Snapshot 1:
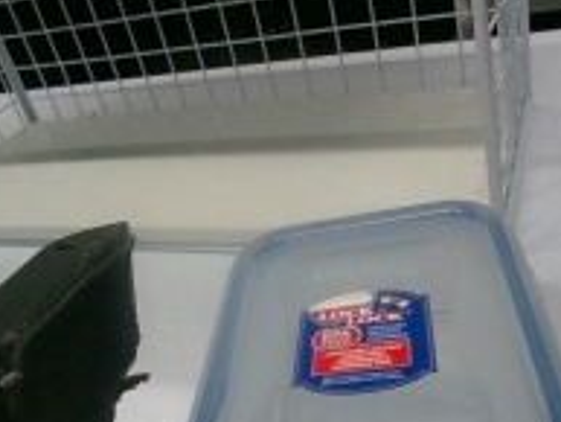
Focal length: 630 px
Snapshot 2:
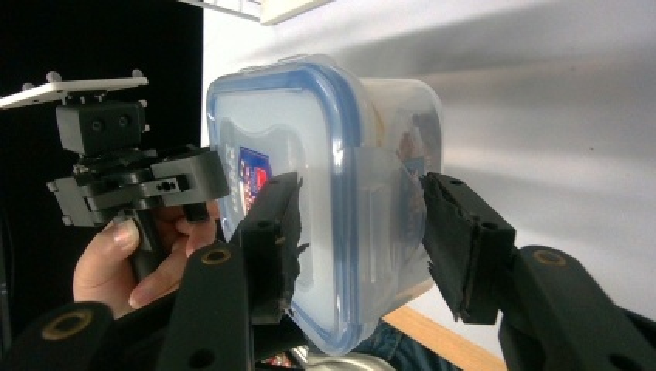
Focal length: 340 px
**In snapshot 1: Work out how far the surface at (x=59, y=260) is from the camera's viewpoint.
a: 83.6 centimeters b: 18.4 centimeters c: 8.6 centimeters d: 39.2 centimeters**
c

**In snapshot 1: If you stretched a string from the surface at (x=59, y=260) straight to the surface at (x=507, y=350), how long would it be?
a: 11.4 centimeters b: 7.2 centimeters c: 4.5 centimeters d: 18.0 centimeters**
a

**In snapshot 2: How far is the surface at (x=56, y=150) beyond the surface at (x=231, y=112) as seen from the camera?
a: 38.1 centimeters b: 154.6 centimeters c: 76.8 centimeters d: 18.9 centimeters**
c

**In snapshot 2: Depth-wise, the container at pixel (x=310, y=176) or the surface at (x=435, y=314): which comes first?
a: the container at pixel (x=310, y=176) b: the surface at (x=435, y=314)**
a

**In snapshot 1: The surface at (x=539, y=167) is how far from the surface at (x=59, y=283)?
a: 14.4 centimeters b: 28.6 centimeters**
b

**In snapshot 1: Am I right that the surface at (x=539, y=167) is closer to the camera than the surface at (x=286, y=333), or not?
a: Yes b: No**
b

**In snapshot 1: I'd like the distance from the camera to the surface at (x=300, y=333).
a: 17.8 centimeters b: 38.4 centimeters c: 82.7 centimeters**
a

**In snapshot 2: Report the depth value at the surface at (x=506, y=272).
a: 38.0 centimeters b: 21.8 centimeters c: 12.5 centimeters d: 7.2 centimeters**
d

